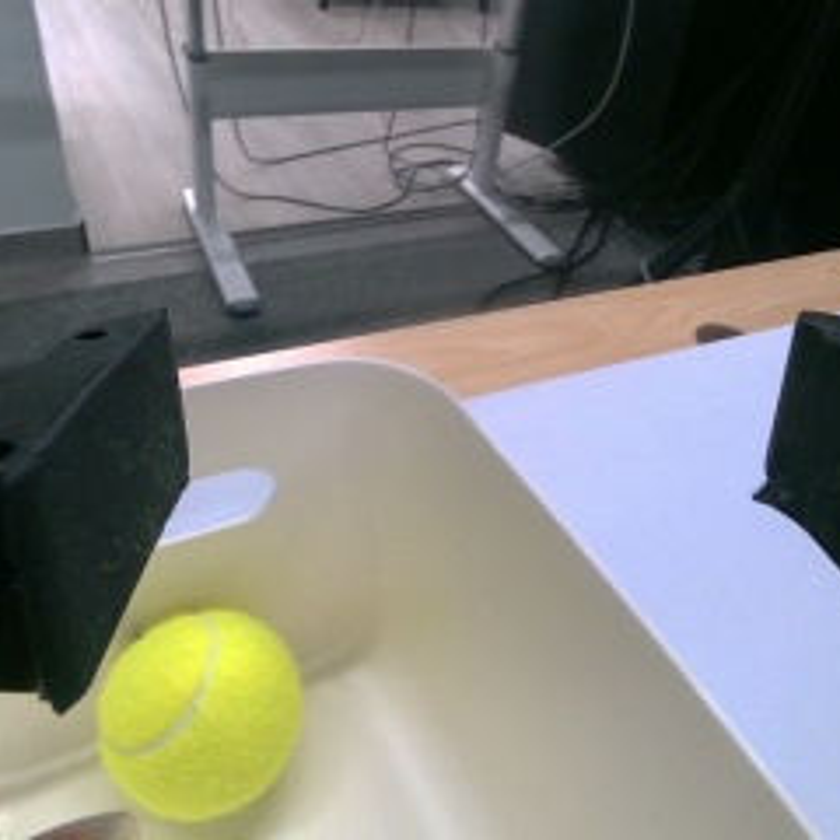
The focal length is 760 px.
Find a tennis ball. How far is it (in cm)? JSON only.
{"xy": [201, 715], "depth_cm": 23.7}
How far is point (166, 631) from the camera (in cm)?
25.4
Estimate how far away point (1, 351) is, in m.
1.39
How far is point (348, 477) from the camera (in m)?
0.26
